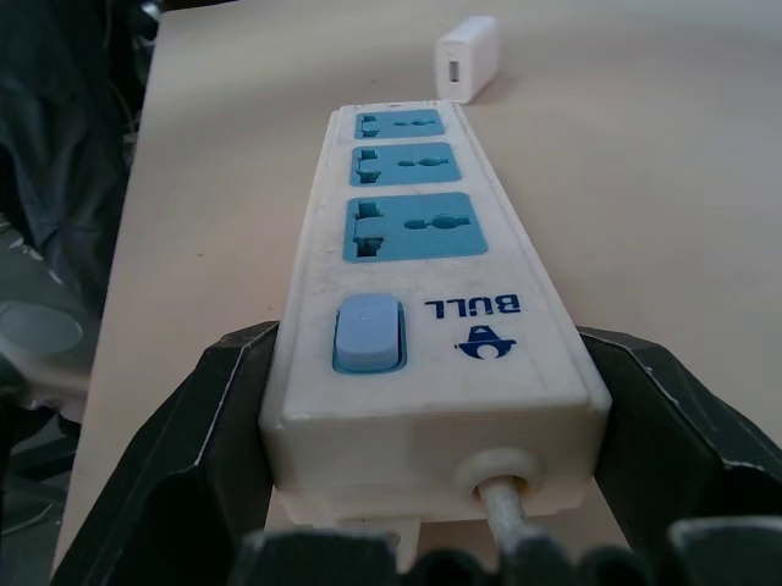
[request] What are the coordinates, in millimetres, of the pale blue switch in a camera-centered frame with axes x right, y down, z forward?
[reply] (-3, 7, 80)
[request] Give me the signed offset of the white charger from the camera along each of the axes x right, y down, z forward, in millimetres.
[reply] (43, -123, 245)
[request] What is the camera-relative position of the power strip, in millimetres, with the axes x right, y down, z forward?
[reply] (8, 13, 76)
